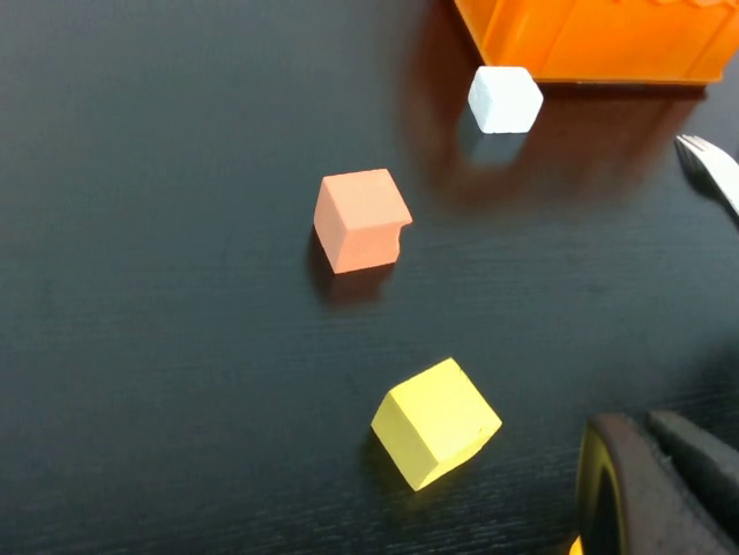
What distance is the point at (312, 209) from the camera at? about 0.399 m
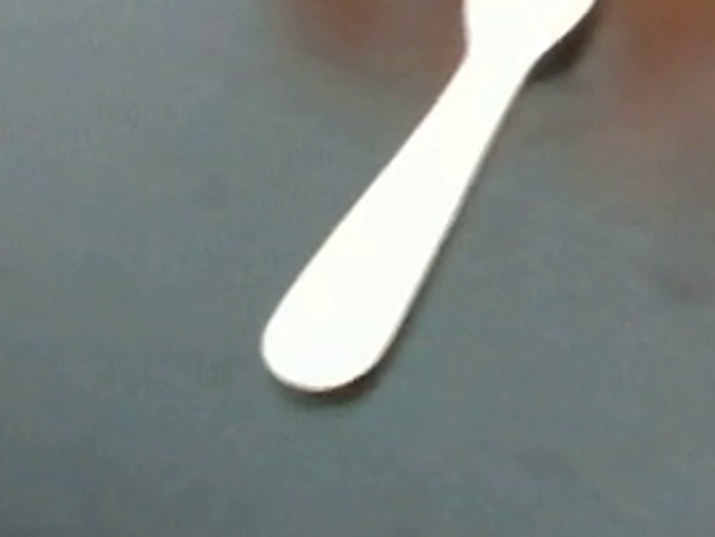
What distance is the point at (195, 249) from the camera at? about 0.360 m
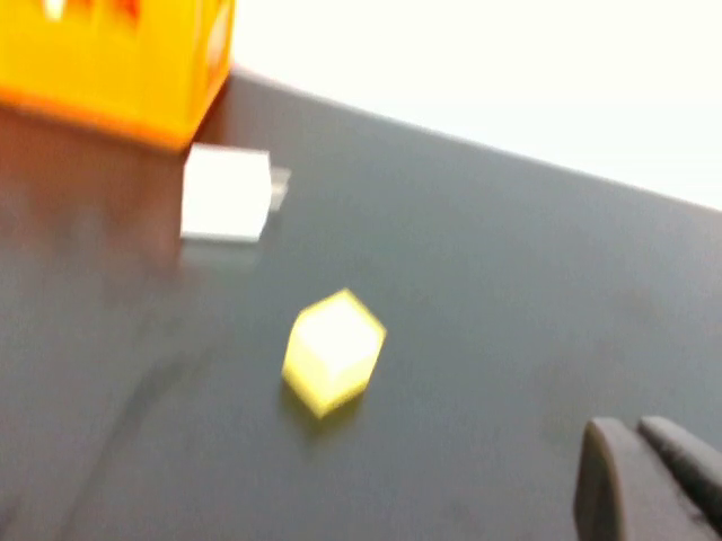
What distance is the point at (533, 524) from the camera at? about 0.360 m
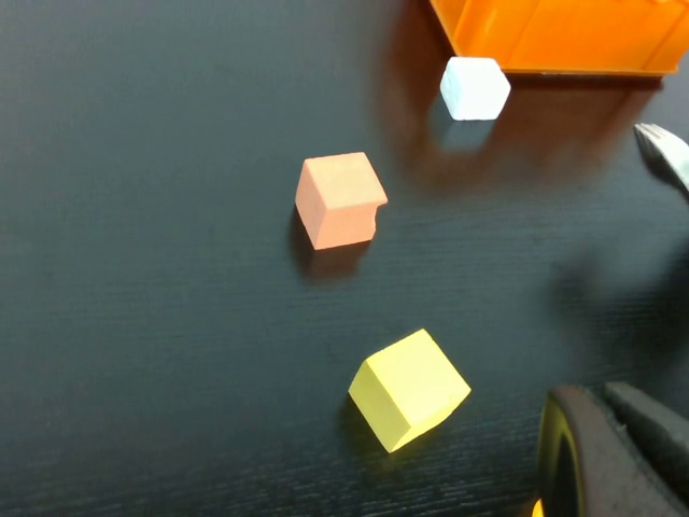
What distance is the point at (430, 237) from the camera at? about 0.398 m
